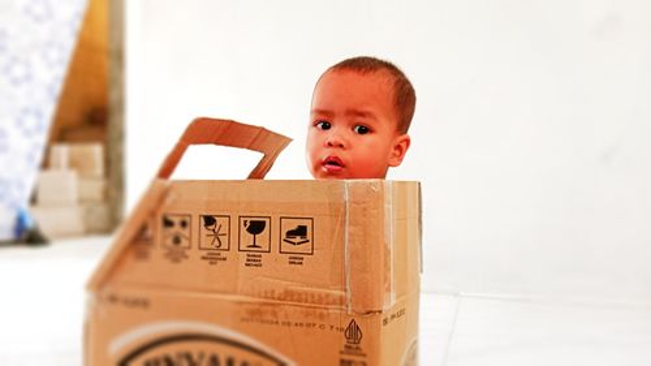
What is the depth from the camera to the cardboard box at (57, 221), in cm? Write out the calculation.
Opposite edges: (31, 213), (84, 211)
Actual span parallel to the image plane: about 27.7 cm
Span in pixels = sqrt((84 - 31)^2 + (213 - 211)^2) = 53 px
Focal length: about 600 px
Distance from the camera = focal length * actual span / span in pixels = 600 * 27.7 / 53 = 313.6 cm
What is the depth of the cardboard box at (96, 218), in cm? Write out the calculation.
Opposite edges: (96, 202), (96, 233)
Actual span parallel to the image plane: about 18.0 cm
Span in pixels = 233 - 202 = 31 px
Distance from the camera = focal length * actual span / span in pixels = 600 * 18.0 / 31 = 348.4 cm
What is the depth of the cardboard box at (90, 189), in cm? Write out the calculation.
Opposite edges: (78, 189), (105, 189)
Actual span parallel to the image plane: about 15.7 cm
Span in pixels = 105 - 78 = 27 px
Distance from the camera = focal length * actual span / span in pixels = 600 * 15.7 / 27 = 348.9 cm
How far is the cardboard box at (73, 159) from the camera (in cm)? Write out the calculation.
Opposite edges: (49, 159), (104, 159)
Actual span parallel to the image plane: about 31.9 cm
Span in pixels = 104 - 49 = 55 px
Distance from the camera = focal length * actual span / span in pixels = 600 * 31.9 / 55 = 348.0 cm
